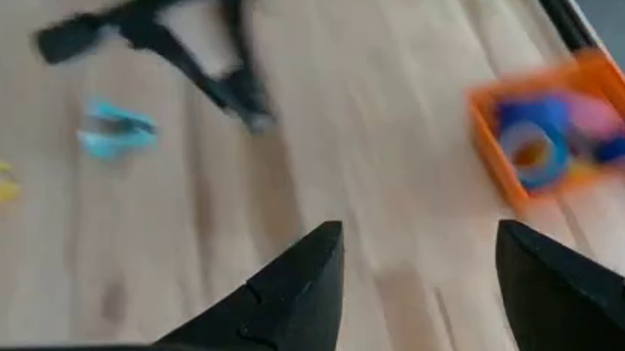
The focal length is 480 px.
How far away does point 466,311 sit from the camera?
0.37 metres

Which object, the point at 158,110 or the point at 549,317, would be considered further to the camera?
the point at 158,110

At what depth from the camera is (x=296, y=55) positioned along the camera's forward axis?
0.49 meters

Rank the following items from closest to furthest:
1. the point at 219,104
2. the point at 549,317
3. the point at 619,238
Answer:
the point at 549,317 < the point at 219,104 < the point at 619,238

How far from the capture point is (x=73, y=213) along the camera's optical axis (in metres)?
0.42

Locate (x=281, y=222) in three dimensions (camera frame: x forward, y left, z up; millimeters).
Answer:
(413, 24, -39)

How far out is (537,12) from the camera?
513 millimetres

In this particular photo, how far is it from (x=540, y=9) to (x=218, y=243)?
429 millimetres

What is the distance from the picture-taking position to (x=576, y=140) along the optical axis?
0.40 meters

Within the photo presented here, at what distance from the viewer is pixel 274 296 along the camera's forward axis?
2.87 inches

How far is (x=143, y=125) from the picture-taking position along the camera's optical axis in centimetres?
45.1

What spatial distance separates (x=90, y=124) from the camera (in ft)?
1.52

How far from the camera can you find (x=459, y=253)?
15.47 inches

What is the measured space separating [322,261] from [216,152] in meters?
0.37

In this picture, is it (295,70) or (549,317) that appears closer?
(549,317)

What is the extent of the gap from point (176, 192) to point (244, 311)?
0.38 m

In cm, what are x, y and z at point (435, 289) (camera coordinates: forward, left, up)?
(38.1, -9.9, -9.1)

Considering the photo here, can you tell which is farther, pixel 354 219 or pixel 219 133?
pixel 219 133

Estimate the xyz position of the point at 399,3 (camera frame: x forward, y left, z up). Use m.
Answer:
(0.524, -0.098, 0.192)

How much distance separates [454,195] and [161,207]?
25.0 cm

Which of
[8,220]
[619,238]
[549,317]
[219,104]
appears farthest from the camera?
[8,220]

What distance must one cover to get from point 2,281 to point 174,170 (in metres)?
0.15

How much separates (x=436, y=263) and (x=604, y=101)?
0.742ft
